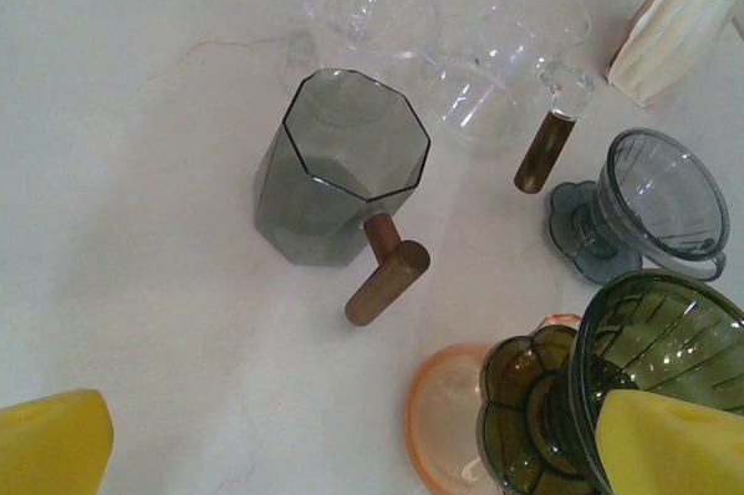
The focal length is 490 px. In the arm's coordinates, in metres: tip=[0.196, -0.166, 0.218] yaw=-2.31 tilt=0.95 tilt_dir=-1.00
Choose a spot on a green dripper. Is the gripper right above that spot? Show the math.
Green dripper: at (627, 358)
Going straight down, the gripper lands at: (231, 452)
Offset right in the picture ≈ 0.159 m
Offset up in the picture ≈ 0.035 m
Picture right, in the arm's axes = (cos(yaw), sin(yaw)) = (cos(-2.31), sin(-2.31)) = (-0.674, -0.739)
Picture up, in the arm's axes = (-sin(yaw), cos(yaw)) = (0.739, -0.674)
Move = offset right × picture right + offset up × picture up = 0.159 × (-0.674, -0.739) + 0.035 × (0.739, -0.674) = (-0.081, -0.141) m
Goal = tip + move = (0.196, -0.166) + (-0.081, -0.141) = (0.115, -0.307) m
Length of the move = √((-0.081)² + (-0.141)²) = 0.163 m
Lined up (within 0.02 m)? 0.163 ≥ 0.02, so no
